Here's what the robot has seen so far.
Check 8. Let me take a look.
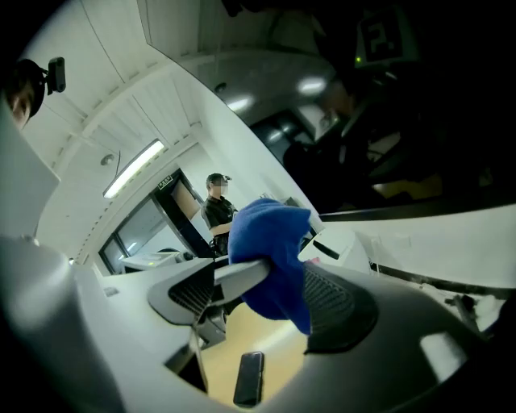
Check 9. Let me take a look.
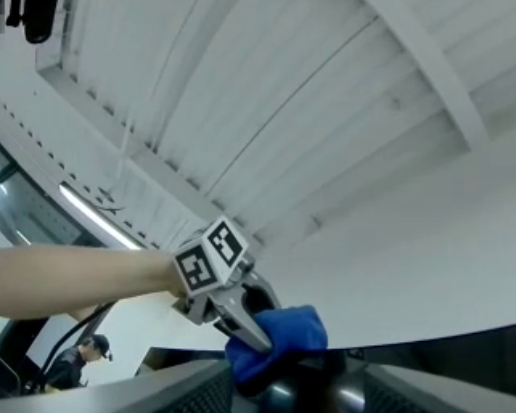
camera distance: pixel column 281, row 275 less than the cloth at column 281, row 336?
no
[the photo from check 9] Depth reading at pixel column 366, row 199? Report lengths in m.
1.36
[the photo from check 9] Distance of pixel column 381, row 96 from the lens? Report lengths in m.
1.08
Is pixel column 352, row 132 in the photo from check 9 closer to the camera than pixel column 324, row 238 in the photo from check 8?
no
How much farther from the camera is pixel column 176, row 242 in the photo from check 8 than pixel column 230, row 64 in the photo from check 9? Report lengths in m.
0.99
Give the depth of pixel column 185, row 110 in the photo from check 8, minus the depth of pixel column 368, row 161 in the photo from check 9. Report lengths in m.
0.25
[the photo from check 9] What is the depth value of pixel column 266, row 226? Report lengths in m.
2.00
